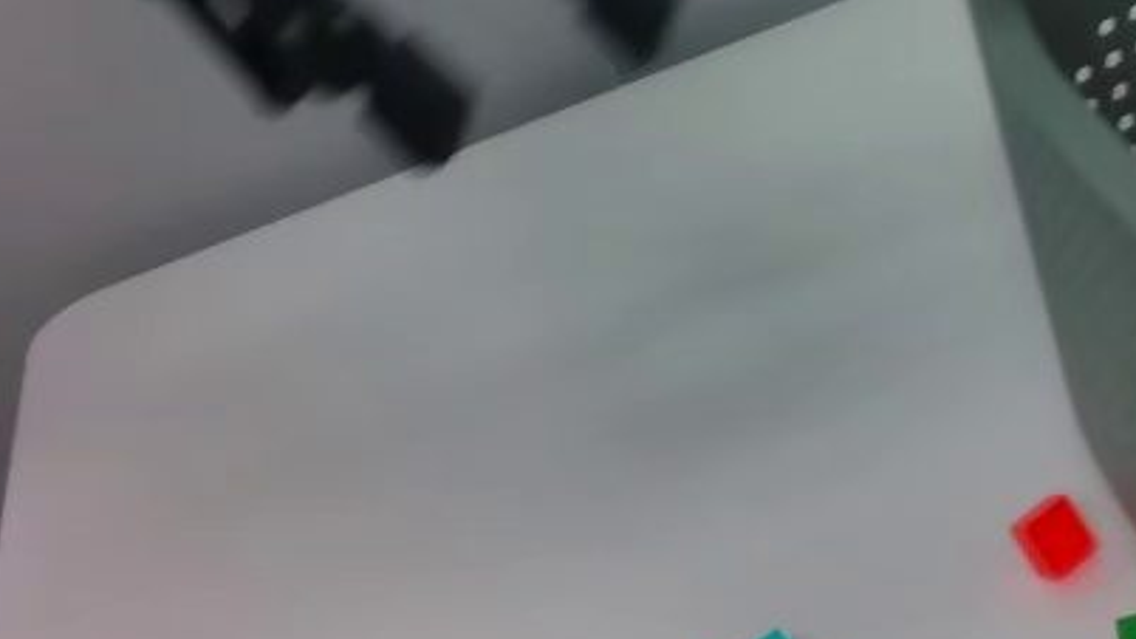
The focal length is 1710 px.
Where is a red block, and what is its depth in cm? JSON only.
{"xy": [1055, 535], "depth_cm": 45.3}
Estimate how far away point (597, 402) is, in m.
0.57
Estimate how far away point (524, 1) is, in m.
0.76
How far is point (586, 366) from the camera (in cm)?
58.9
